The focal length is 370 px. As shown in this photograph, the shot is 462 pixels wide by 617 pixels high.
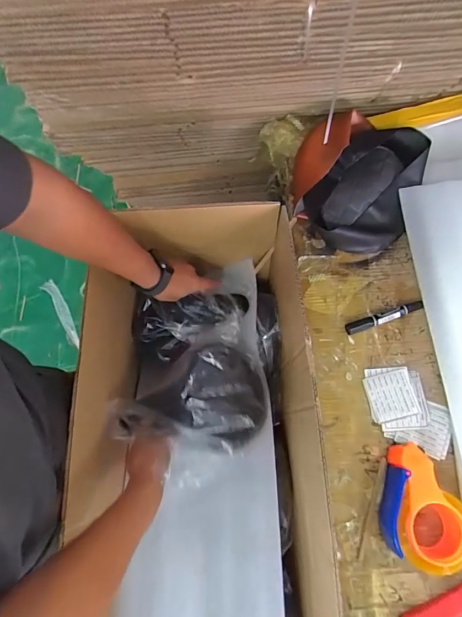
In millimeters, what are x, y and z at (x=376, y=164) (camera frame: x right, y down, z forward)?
(267, -263, 679)

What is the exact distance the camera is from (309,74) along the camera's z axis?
62.7cm

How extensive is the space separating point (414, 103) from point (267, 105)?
0.285 metres

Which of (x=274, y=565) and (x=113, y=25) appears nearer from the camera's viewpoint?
(x=113, y=25)

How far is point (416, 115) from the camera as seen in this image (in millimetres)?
698

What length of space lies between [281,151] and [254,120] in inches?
3.61

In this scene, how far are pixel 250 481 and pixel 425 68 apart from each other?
2.569 ft

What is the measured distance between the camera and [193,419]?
24.01 inches

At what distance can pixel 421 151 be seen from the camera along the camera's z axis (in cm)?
66.1

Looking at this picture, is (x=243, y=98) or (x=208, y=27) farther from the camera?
(x=243, y=98)

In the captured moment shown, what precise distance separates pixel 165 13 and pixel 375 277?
1.737ft

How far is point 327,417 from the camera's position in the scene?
603 mm

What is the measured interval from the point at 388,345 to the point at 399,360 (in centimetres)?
3.0

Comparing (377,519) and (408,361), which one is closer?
(377,519)

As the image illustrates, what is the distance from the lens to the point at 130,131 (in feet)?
2.549

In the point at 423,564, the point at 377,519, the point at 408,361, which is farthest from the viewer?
the point at 408,361

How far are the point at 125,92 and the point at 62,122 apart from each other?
0.513 ft

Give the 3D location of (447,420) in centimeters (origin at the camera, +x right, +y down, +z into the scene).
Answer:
(34.8, 18.0, 59.6)

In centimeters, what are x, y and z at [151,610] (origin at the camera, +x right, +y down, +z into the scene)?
(-13.0, 49.0, 60.3)

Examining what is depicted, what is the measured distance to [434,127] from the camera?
69.2 centimetres

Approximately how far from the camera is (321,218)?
0.665 metres

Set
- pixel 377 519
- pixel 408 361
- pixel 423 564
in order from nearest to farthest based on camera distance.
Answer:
pixel 423 564
pixel 377 519
pixel 408 361

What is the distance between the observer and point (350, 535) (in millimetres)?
551
